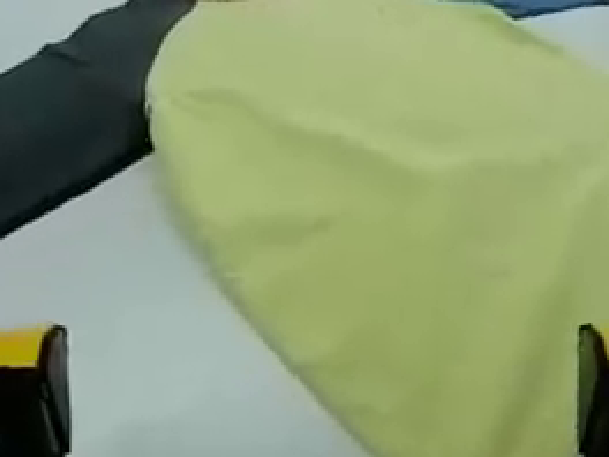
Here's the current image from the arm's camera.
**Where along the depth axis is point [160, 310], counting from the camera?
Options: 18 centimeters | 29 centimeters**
18 centimeters

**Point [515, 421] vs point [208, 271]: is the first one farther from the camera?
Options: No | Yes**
No

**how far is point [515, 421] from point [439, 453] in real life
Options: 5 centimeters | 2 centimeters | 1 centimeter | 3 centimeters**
3 centimeters

